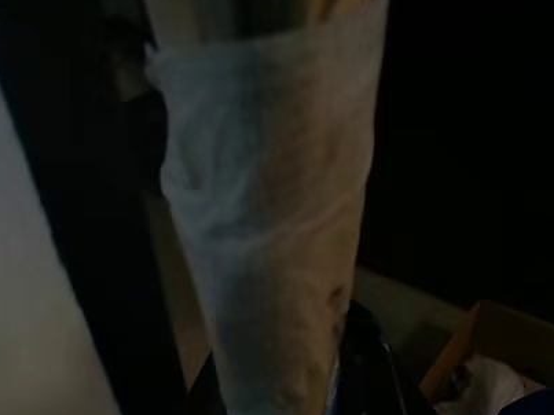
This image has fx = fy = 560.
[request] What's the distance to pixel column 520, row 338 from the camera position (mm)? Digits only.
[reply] 813
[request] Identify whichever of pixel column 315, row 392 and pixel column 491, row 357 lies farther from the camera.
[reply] pixel column 491, row 357
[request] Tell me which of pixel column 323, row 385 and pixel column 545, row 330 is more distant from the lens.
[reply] pixel column 545, row 330
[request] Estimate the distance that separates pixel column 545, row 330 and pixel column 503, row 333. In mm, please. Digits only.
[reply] 57
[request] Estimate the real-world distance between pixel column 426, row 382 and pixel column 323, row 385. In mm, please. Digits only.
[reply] 743
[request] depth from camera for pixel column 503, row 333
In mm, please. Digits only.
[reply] 825
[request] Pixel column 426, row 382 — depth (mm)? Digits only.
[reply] 743
